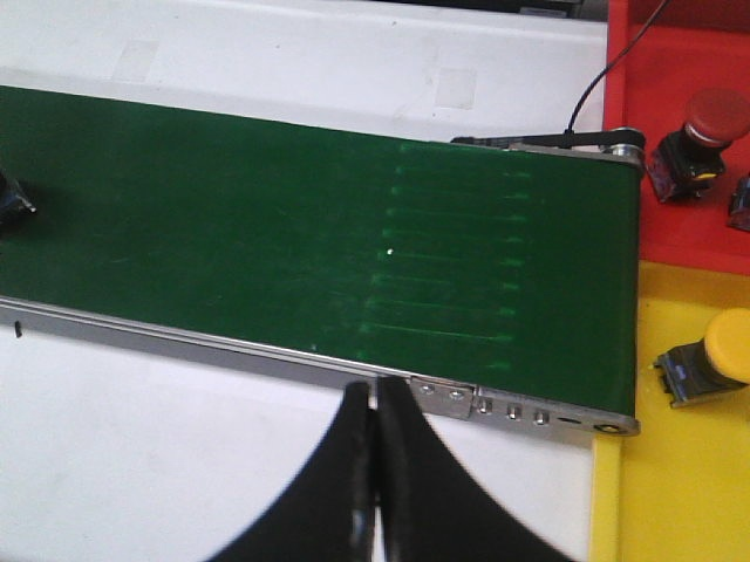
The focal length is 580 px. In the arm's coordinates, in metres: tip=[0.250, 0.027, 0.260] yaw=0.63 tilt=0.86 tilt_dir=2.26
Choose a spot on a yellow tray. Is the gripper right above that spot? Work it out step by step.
Yellow tray: at (670, 498)
Where the gripper would land: (414, 529)
Offset right in the image ≈ 0.144 m
Offset up in the image ≈ 0.014 m
Image right, in the arm's axes = (cos(yaw), sin(yaw)) = (cos(0.63), sin(0.63)) = (0.808, 0.589)
Image up, in the arm's axes = (-sin(yaw), cos(yaw)) = (-0.589, 0.808)
Move = offset right * image right + offset up * image up = 0.144 * (0.808, 0.589) + 0.014 * (-0.589, 0.808) = (0.108, 0.096) m
Target = tip + move = (0.250, 0.027) + (0.108, 0.096) = (0.358, 0.123) m
Length of the move = sqrt(0.108^2 + 0.096^2) = 0.144 m
Lined up (within 0.02 m)? 0.144 >= 0.02, so no
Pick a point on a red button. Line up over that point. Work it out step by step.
Red button: at (717, 111)
Where the gripper would land: (414, 529)
Offset right in the image ≈ 0.190 m
Offset up in the image ≈ 0.216 m
Image right, in the arm's axes = (cos(yaw), sin(yaw)) = (cos(0.63), sin(0.63)) = (0.808, 0.589)
Image up, in the arm's axes = (-sin(yaw), cos(yaw)) = (-0.589, 0.808)
Move = offset right * image right + offset up * image up = 0.190 * (0.808, 0.589) + 0.216 * (-0.589, 0.808) = (0.026, 0.286) m
Target = tip + move = (0.250, 0.027) + (0.026, 0.286) = (0.276, 0.313) m
Length of the move = sqrt(0.026^2 + 0.286^2) = 0.287 m
Lined up already (within 0.02 m)? 0.287 >= 0.02, so no
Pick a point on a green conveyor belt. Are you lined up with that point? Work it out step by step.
Green conveyor belt: at (466, 264)
Where the gripper would land: (414, 529)
Offset right in the image ≈ 0.036 m
Offset up in the image ≈ 0.128 m
Image right, in the arm's axes = (cos(yaw), sin(yaw)) = (cos(0.63), sin(0.63)) = (0.808, 0.589)
Image up, in the arm's axes = (-sin(yaw), cos(yaw)) = (-0.589, 0.808)
Move = offset right * image right + offset up * image up = 0.036 * (0.808, 0.589) + 0.128 * (-0.589, 0.808) = (-0.046, 0.125) m
Target = tip + move = (0.250, 0.027) + (-0.046, 0.125) = (0.204, 0.152) m
Length of the move = sqrt((-0.046)^2 + 0.125^2) = 0.133 m
Lined up (within 0.02 m)? 0.133 >= 0.02, so no
